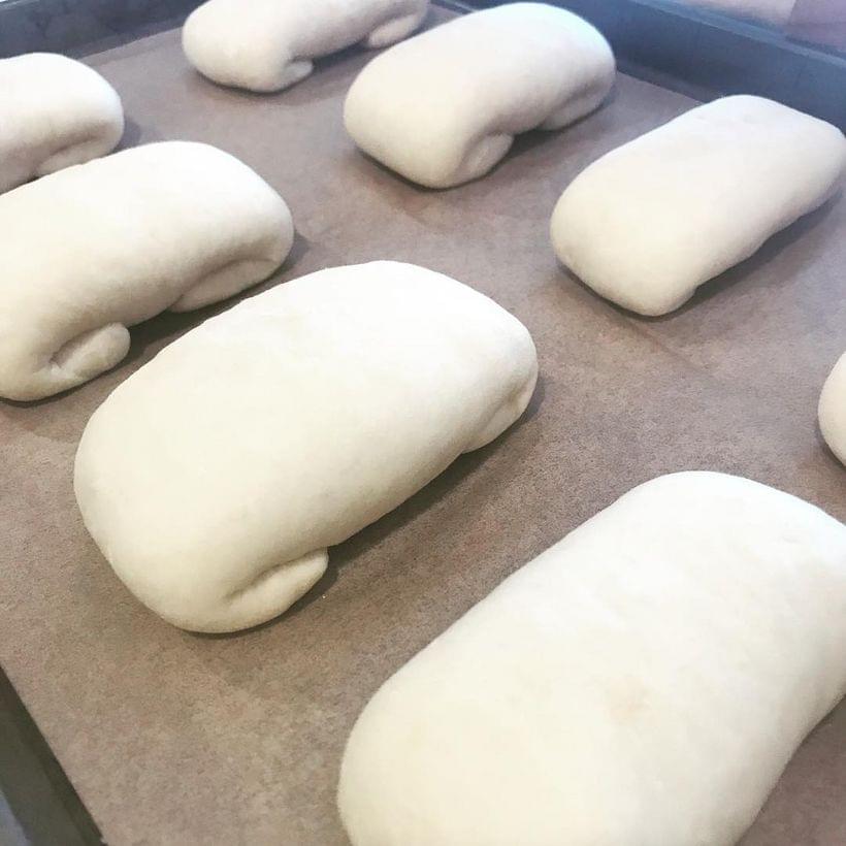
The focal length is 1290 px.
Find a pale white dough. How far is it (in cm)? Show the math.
Location: (292, 435)
Opposite edges: (103, 550), (499, 308)
Span in pixels = √((499 - 103)² + (550 - 308)²) = 464 px
Actual span ≈ 9.5 cm
Distance = focal length × actual span / span in pixels = 1290 × 9.5 / 464 = 26.4 cm
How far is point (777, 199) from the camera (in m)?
0.323
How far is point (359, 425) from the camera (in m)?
0.263
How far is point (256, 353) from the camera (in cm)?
27.0
